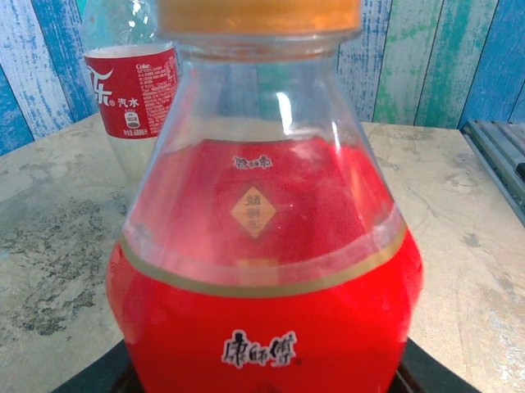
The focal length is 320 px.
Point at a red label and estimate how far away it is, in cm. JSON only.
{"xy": [134, 88], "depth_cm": 24.3}
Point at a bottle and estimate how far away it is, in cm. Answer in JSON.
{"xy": [132, 65], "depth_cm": 23.6}
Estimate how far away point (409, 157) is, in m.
0.473
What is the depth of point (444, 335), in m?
0.226
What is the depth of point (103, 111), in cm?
26.2
